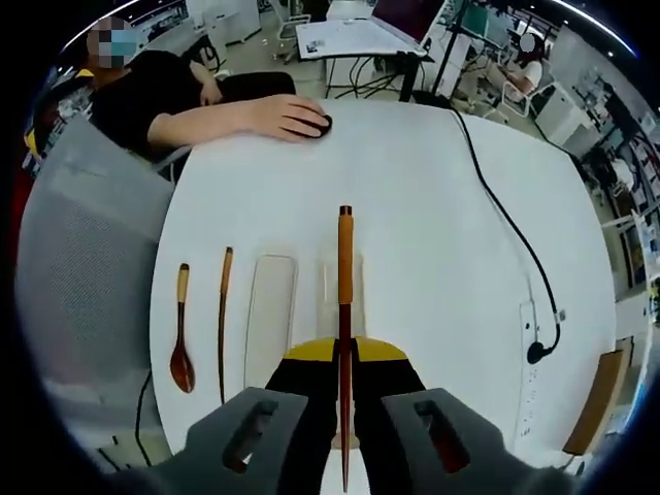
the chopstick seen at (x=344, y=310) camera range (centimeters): 12.7
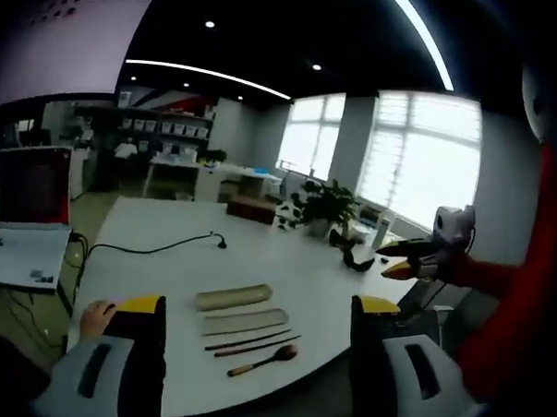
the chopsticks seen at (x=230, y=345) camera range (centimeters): 35.5
